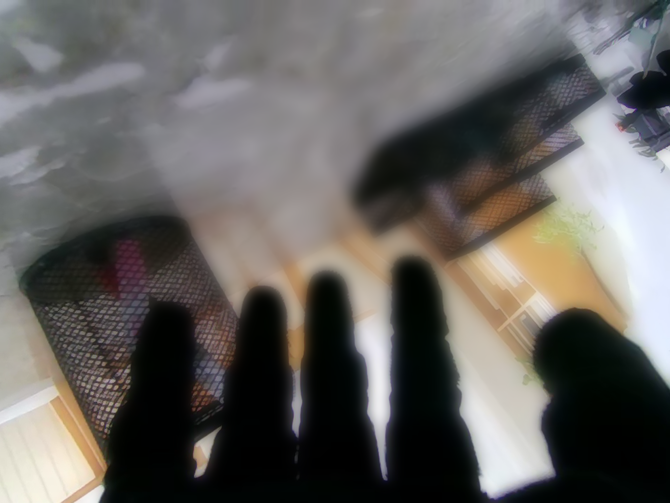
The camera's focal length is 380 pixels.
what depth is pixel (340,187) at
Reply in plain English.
Somewhere near 12.0 inches.
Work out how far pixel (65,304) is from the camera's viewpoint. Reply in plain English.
Maybe 6.7 inches.
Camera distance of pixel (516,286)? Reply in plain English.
Somewhere near 22.0 inches.
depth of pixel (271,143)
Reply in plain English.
Pixel (271,143) sits about 7.0 inches away.
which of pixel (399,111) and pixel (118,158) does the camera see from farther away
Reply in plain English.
My answer is pixel (399,111).
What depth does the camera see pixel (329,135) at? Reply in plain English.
Close to 8.1 inches.
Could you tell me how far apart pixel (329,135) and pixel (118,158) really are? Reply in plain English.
Roughly 4.2 inches in a straight line.
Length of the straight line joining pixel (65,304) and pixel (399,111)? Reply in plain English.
They're about 7.8 inches apart.
